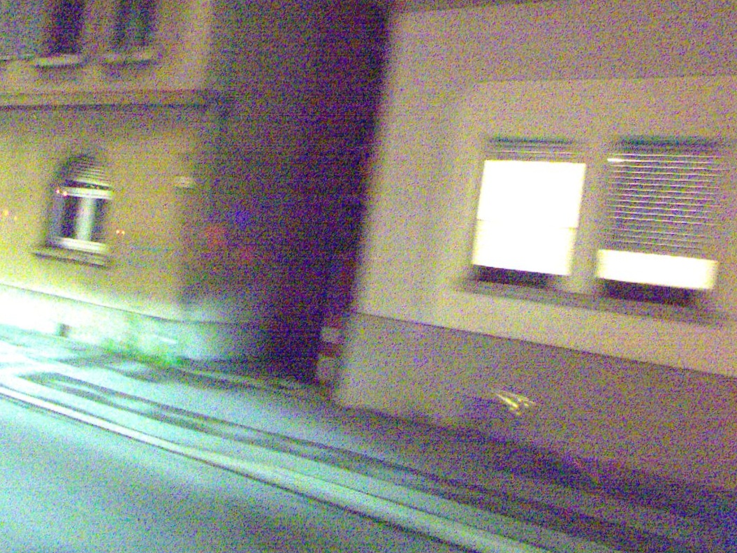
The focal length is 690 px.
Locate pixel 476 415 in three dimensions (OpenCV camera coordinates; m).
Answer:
(1.18, 1.48, 7.74)

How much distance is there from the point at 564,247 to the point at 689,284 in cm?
125

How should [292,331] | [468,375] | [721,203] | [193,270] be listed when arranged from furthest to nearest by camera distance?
[292,331] > [193,270] > [468,375] > [721,203]

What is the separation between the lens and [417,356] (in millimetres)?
8028

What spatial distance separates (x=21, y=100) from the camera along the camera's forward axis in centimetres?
1161

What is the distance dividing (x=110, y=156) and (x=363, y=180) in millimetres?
5950

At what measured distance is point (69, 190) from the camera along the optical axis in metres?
11.4

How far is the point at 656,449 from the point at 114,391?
19.0ft

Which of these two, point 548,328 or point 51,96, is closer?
point 548,328

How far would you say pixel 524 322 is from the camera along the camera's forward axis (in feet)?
25.1

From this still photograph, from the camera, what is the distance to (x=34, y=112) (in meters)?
11.6

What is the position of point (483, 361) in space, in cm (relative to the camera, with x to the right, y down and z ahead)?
(124, 90, 769)

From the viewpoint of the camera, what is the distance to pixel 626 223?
7440 mm

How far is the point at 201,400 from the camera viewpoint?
7888mm

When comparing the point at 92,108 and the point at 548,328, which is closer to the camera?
the point at 548,328

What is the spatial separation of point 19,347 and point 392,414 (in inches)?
222

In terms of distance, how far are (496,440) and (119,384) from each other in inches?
177

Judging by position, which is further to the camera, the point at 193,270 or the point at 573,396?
the point at 193,270

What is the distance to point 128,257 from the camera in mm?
10347

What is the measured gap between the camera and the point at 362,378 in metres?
8.31

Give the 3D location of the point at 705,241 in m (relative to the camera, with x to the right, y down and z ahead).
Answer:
(3.29, -0.33, 7.14)

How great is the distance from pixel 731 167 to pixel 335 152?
25.7 ft

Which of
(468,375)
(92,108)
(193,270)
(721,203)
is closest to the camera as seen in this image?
(721,203)
